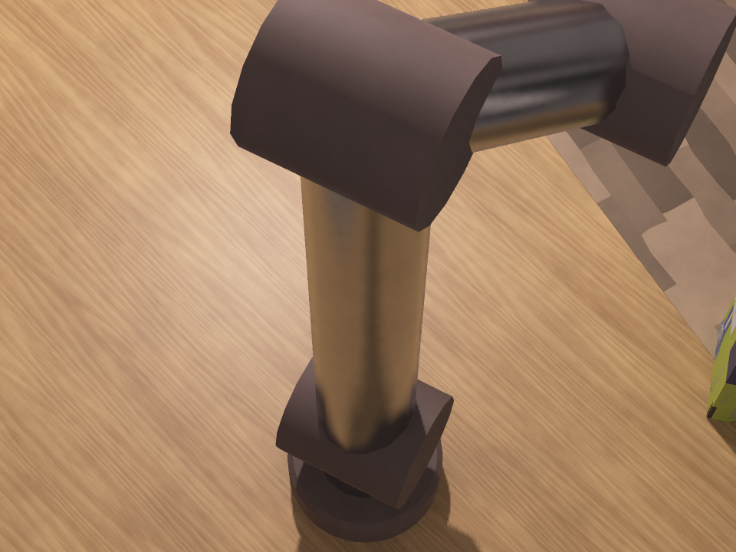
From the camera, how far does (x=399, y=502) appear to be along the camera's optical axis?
3.376 ft

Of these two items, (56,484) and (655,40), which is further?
(56,484)

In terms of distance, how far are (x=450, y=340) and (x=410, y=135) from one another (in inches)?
21.49

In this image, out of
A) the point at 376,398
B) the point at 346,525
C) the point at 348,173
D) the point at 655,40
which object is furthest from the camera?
the point at 346,525

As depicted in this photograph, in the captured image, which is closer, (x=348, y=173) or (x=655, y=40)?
(x=348, y=173)

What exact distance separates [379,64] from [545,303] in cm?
56.5

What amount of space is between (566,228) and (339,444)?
30.0 centimetres

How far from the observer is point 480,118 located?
69.1 cm

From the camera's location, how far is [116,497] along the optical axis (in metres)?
1.129

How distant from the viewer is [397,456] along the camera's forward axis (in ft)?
3.299

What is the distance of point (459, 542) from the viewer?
1.117 m

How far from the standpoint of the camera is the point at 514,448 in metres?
1.145

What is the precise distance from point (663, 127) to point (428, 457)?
0.384 metres

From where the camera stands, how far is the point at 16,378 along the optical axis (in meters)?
1.166

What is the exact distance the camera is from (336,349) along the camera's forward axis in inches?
34.26

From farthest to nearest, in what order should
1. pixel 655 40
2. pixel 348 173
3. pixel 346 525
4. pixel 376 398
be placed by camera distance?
pixel 346 525 > pixel 376 398 > pixel 655 40 > pixel 348 173

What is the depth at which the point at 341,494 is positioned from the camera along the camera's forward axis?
109.4 centimetres

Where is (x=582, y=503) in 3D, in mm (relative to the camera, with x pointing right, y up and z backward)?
(148, -157, -1129)

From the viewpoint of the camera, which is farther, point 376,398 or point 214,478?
point 214,478

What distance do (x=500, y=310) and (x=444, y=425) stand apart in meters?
0.148

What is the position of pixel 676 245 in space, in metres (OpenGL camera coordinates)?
(0.228, 0.022, -1.211)

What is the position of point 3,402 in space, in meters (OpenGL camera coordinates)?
(-0.258, -0.090, -1.158)

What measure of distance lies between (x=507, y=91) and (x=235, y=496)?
1.684 ft
